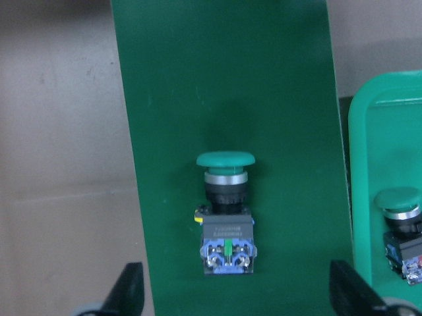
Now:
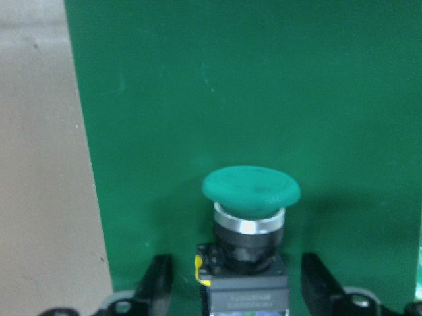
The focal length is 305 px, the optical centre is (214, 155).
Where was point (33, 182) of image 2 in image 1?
[107, 278]
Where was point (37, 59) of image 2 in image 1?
[113, 200]
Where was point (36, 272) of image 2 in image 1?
out of view
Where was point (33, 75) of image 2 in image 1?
[111, 209]
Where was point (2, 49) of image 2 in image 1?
[92, 194]
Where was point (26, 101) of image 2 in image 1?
[105, 225]
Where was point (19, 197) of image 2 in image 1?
[97, 288]
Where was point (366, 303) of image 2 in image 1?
on the gripper
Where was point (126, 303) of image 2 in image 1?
on the gripper
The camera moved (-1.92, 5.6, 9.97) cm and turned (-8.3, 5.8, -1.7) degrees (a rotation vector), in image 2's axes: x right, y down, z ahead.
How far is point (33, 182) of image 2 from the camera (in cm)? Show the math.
Match in image 1: (107, 278)
Lens distortion: small
Without the rotation = (107, 278) rotated by (8.3, -5.8, 1.7) degrees = (74, 229)
Parallax in y = 229 - 182 = 47 px
Pixels from centre = 229 - 155 = 74 px
Depth = (focal length * move down - pixels from centre * move ahead) / parallax = (305 * 5.6 - 74 * 9.97) / 47 = (1708 - 737.78) / 47 = 970.22 / 47 = 20.6 cm
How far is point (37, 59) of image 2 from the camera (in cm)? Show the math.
Match in image 1: (113, 200)
Lens distortion: small
Without the rotation = (113, 200) rotated by (8.3, -5.8, 1.7) degrees = (78, 153)
Parallax in y = 153 - 59 = 94 px
Pixels from centre = 153 - 155 = -2 px
Depth = (focal length * move down - pixels from centre * move ahead) / parallax = (305 * 5.6 - (-2) * 9.97) / 94 = (1708 - (-19.94)) / 94 = 1727.94 / 94 = 18.4 cm
